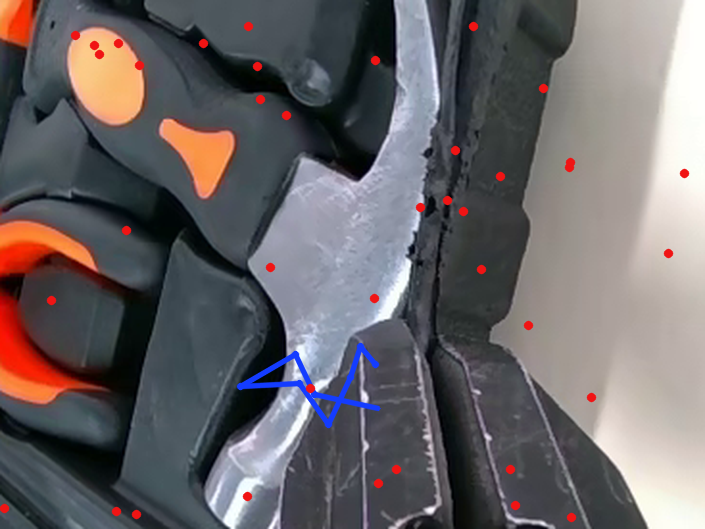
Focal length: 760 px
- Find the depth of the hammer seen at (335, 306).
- 128 mm
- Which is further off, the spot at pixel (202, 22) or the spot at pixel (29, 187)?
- The spot at pixel (29, 187)
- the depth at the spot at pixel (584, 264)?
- 129 mm
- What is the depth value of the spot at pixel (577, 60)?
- 137 mm
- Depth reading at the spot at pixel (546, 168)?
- 137 mm
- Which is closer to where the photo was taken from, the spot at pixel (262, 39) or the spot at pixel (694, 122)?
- The spot at pixel (694, 122)
